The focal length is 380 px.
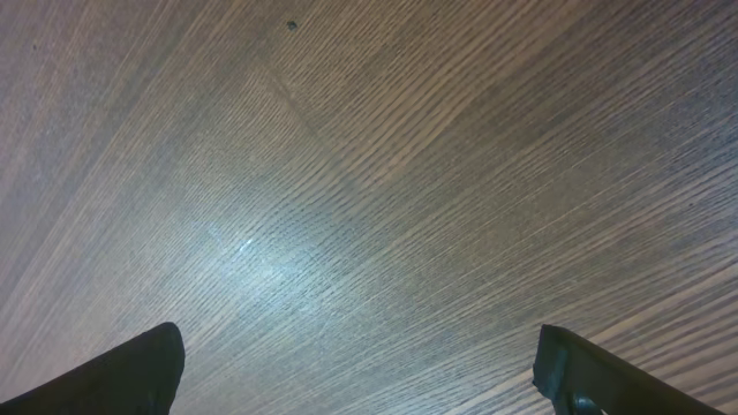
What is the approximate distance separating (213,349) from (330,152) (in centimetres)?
16.6

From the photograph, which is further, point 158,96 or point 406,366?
point 158,96

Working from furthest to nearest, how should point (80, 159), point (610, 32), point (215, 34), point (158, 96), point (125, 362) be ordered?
point (80, 159) > point (158, 96) > point (215, 34) > point (610, 32) > point (125, 362)

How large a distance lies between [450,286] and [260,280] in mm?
118

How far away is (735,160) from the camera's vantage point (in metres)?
0.147

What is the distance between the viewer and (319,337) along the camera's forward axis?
228 millimetres

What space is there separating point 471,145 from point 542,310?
8.8 centimetres

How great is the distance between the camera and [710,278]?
15.7 cm

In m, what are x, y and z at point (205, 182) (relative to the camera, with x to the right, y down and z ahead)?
(-0.101, -0.015, 0.236)

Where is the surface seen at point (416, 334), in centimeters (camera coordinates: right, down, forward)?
(2.8, 7.1, 20.7)

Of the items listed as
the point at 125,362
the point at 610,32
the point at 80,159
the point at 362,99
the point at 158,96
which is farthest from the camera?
the point at 80,159

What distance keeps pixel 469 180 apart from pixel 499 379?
0.107 m

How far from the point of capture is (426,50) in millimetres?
178

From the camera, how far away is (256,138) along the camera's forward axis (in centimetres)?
21.8

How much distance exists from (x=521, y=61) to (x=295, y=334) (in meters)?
0.197

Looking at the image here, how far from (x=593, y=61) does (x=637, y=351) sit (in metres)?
0.132

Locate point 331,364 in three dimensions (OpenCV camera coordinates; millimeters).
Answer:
(-21, 97, 230)

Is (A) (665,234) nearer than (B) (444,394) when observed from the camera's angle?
Yes

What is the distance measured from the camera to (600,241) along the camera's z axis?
0.168 m

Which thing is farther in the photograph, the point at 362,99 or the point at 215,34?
the point at 215,34

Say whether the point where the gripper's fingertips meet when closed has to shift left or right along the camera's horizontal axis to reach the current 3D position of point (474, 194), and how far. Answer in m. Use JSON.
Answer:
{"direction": "right", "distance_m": 0.053}

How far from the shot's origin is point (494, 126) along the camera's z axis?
0.571ft

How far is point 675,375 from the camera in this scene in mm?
168

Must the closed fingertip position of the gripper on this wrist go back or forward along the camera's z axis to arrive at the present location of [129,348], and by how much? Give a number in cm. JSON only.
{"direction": "back", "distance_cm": 2.0}

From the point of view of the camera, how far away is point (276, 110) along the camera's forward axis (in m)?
0.210

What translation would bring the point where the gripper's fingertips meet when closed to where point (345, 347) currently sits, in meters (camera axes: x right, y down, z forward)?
(-0.012, 0.050, 0.129)

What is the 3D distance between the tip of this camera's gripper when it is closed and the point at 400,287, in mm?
112
